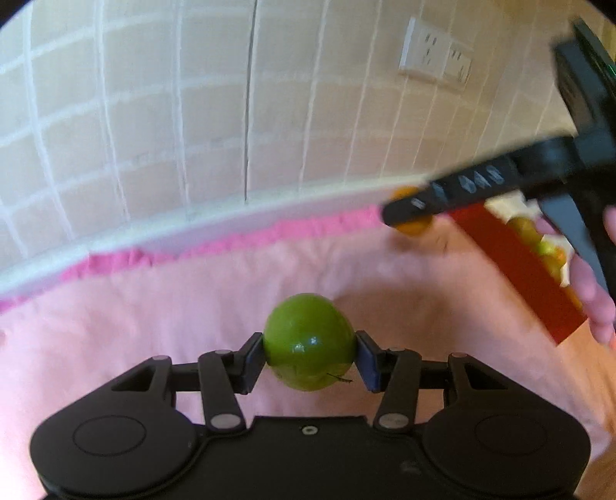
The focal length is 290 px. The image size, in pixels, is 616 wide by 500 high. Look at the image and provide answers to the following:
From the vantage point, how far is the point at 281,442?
54 mm

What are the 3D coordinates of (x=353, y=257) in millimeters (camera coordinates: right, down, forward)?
(53, -9, 334)

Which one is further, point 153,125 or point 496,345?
point 496,345

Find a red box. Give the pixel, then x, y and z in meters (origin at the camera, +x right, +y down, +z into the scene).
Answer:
(516, 269), at (0.296, 0.006, 0.333)

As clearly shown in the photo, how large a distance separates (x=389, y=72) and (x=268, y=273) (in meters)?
0.308

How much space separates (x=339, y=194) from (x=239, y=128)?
0.180 metres

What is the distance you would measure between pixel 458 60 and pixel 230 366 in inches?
20.51

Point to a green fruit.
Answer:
(308, 340)

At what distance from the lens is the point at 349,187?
42.5 centimetres

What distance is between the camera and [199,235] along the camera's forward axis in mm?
335

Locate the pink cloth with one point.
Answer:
(153,327)

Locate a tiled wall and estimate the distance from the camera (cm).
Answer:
(192,115), 24.9 cm

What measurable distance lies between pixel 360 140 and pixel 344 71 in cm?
11.0

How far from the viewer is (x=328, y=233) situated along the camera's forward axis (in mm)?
367

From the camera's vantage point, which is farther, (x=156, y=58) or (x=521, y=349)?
(x=521, y=349)

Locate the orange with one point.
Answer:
(414,227)

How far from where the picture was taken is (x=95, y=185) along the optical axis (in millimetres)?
236

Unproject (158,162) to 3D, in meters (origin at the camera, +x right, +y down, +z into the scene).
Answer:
(-0.157, -0.108, 0.264)

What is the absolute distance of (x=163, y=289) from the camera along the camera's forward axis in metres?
0.259

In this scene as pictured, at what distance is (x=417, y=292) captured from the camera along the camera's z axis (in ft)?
1.008

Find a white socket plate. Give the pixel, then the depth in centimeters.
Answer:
(435, 57), 31.9 centimeters

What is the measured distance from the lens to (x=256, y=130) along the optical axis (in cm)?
29.9

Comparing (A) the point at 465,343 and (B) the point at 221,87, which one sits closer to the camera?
(B) the point at 221,87
